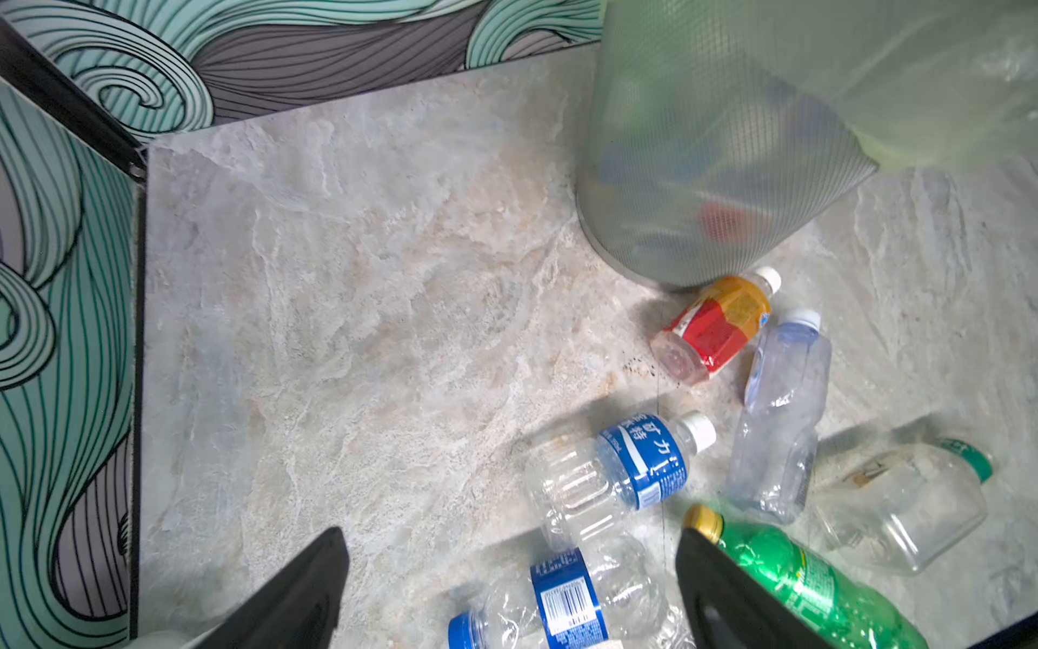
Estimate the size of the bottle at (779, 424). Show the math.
True size ≈ 18.4 cm
Opposite edges: (761, 511), (804, 309)
Size in pixels = √((804 - 761)² + (511 - 309)²) = 207 px
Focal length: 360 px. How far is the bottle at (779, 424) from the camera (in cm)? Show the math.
Depth = focal length · true size / size in pixels = 360 · 18.4 / 207 = 32.0 cm
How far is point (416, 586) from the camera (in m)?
0.306
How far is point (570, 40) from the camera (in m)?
0.511
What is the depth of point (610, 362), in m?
0.362
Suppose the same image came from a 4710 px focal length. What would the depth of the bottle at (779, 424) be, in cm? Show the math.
Depth = focal length · true size / size in pixels = 4710 · 18.4 / 207 = 418.7 cm
